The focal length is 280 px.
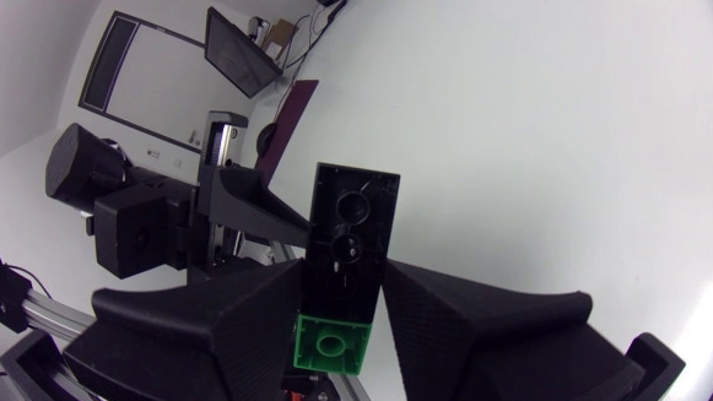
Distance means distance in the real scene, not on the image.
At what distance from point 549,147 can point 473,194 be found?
90 millimetres

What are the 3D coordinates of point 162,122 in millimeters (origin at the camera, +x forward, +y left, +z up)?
(2160, 1877, 751)

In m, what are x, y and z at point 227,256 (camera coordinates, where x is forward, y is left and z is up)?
(0.188, 0.095, -0.042)

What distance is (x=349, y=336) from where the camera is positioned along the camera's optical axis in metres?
0.120

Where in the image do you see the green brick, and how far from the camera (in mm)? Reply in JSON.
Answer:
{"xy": [334, 345], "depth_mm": 117}

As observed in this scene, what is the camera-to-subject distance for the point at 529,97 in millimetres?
229

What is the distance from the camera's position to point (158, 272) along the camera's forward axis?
5.091 feet

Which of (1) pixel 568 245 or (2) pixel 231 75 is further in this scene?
(2) pixel 231 75

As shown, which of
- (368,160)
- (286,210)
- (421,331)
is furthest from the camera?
(368,160)

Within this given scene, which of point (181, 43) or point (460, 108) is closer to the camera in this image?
point (460, 108)

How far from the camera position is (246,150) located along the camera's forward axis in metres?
1.249

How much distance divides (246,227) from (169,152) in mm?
2852

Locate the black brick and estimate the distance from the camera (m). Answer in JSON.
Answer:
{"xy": [354, 232], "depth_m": 0.105}

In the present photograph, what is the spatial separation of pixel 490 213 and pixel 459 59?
0.219 m

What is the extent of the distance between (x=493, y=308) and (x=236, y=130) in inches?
6.67

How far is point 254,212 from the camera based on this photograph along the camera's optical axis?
5.54 inches

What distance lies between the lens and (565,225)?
0.584 ft

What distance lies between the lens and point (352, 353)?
0.122 metres

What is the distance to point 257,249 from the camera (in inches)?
19.81
